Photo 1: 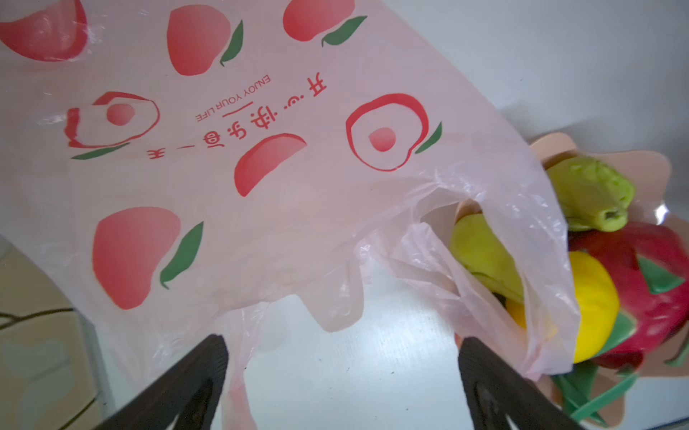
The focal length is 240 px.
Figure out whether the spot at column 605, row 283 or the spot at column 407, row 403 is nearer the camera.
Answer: the spot at column 605, row 283
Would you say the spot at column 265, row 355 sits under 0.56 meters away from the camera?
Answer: yes
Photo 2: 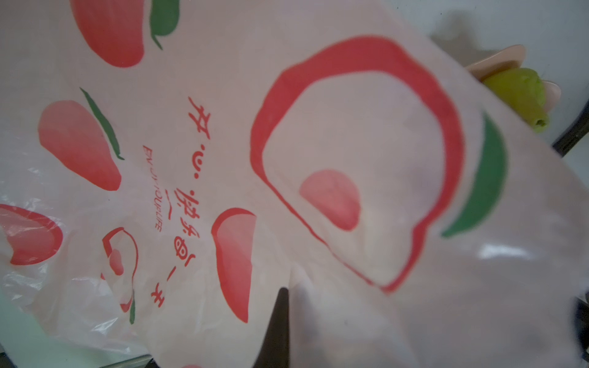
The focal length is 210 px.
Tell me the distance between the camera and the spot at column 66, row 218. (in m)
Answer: 0.177 meters
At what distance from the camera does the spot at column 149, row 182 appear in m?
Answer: 0.150 meters
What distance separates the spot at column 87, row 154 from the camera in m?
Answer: 0.145 meters
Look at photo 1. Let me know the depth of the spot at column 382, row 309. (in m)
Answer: 0.293 meters
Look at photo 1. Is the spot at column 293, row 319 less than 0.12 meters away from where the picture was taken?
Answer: no
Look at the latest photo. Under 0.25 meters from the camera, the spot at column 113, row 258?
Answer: yes
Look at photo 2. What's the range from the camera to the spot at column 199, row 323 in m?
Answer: 0.142 meters
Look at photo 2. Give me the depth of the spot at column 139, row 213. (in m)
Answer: 0.161 meters
